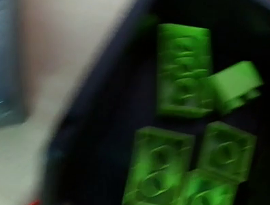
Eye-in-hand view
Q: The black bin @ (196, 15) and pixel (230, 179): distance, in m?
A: Just about 0.11 meters.
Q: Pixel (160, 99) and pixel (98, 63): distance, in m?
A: Just about 0.07 meters.
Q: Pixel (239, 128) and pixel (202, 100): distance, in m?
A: Just about 0.04 meters.
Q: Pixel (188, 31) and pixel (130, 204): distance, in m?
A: Just about 0.12 meters.
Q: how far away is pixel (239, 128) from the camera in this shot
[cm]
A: The depth is 20 centimeters.
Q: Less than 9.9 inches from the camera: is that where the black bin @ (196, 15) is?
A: yes
